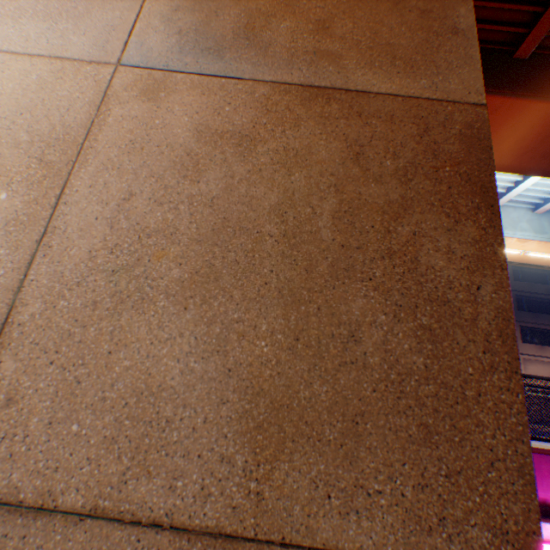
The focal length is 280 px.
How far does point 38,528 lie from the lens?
667mm

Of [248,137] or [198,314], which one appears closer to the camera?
[198,314]

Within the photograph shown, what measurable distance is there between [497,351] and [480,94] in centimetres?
102

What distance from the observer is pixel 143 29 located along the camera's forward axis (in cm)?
121

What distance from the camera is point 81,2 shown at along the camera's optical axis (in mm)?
1257

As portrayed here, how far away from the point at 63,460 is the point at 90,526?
0.17 meters

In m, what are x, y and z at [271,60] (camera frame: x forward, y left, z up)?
(1.16, 0.02, 0.90)

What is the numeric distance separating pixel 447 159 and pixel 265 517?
1265 millimetres

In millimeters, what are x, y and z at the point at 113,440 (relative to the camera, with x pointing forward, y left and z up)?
(726, 427, -436)

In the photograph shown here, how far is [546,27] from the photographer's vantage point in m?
5.61

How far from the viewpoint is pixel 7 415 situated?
74cm

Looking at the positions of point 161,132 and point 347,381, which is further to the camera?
point 161,132

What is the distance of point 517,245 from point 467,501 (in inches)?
567

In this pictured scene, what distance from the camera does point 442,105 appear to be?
1.09 metres

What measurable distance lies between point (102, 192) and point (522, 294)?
3575 cm

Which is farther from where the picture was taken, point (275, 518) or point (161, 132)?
point (161, 132)

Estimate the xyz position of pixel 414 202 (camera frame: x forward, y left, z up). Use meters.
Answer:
(0.96, -0.49, 0.25)

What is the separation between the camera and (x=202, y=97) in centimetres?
109

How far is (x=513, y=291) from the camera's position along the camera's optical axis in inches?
1056

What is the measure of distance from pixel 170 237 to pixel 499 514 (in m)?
1.18

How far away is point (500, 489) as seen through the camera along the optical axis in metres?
0.70

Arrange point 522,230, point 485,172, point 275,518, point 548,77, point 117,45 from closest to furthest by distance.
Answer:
point 275,518 < point 485,172 < point 117,45 < point 548,77 < point 522,230

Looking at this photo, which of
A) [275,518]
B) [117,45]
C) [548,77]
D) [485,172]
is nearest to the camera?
[275,518]
